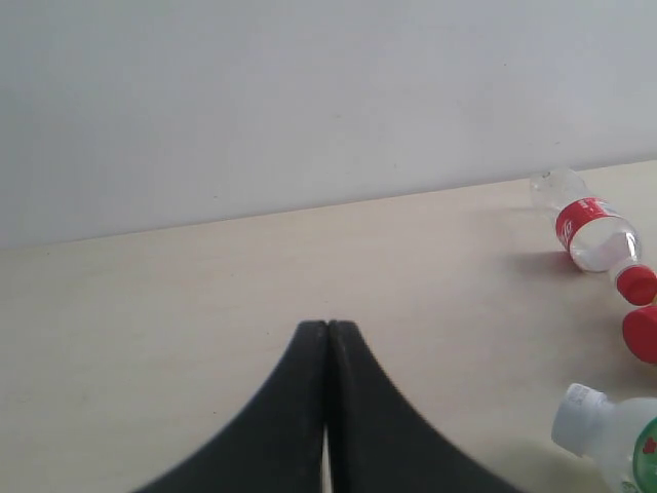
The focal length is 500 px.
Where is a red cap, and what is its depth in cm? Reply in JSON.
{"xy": [640, 324], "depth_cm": 37.8}
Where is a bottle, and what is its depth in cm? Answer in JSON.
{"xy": [601, 240], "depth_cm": 47.7}
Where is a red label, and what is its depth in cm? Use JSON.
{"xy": [582, 211], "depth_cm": 50.6}
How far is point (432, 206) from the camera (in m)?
0.679
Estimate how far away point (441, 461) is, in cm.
6.5
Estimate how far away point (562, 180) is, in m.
0.596
